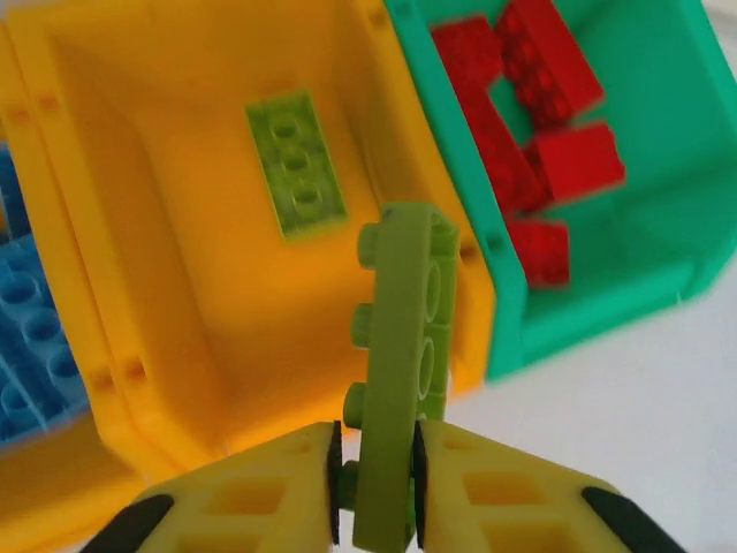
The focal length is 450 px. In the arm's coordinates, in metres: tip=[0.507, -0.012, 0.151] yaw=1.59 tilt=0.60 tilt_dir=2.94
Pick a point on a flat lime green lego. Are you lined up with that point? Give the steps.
Flat lime green lego: pixel (399, 380)
Going straight down, the gripper lands at: (376, 444)
Error right in the image ≈ 0.002 m
Error up in the image ≈ 0.015 m
Image right, in the arm's axes = (cos(yaw), sin(yaw)) = (cos(1.59), sin(1.59)) = (-0.019, 1.000)
Image up, in the arm's axes = (-sin(yaw), cos(yaw)) = (-1.000, -0.019)
Move = error right · image right + error up · image up = 0.002 · (-0.019, 1.000) + 0.015 · (-1.000, -0.019) = (-0.015, 0.002) m
New position = tip + move = (0.507, -0.012) + (-0.015, 0.002) = (0.492, -0.010) m
Distance to move = √((-0.015)² + 0.002²) = 0.015 m
Lined up (within 0.02 m)? 0.015 < 0.02, so yes
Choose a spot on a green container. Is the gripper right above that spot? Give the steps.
Green container: pixel (645, 288)
Going straight down, the gripper lands at: (376, 444)
Error right in the image ≈ 0.132 m
Error up in the image ≈ 0.041 m
Image right, in the arm's axes = (cos(yaw), sin(yaw)) = (cos(1.59), sin(1.59)) = (-0.019, 1.000)
Image up, in the arm's axes = (-sin(yaw), cos(yaw)) = (-1.000, -0.019)
Move = error right · image right + error up · image up = 0.132 · (-0.019, 1.000) + 0.041 · (-1.000, -0.019) = (-0.044, 0.131) m
New position = tip + move = (0.507, -0.012) + (-0.044, 0.131) = (0.463, 0.119) m
Distance to move = √((-0.044)² + 0.131²) = 0.138 m
Lined up (within 0.02 m)? 0.138 ≥ 0.02, so no
